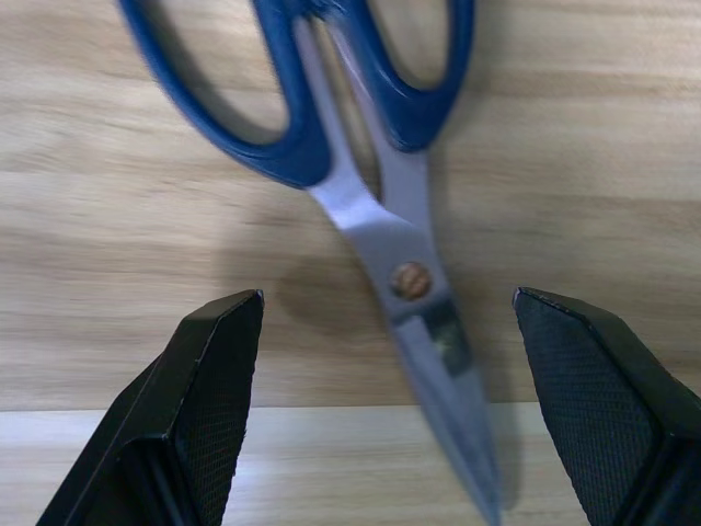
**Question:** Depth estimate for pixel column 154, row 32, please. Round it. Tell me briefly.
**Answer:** Somewhere near 4 inches.

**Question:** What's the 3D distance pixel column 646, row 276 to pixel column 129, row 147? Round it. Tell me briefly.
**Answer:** It's about 5 inches.

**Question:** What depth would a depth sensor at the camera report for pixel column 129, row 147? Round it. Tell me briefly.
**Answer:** Looks like 4 inches.

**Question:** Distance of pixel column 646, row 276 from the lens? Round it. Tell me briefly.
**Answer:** That's 5 inches.

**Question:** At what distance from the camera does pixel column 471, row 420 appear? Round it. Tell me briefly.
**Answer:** Estimated at 4 inches.

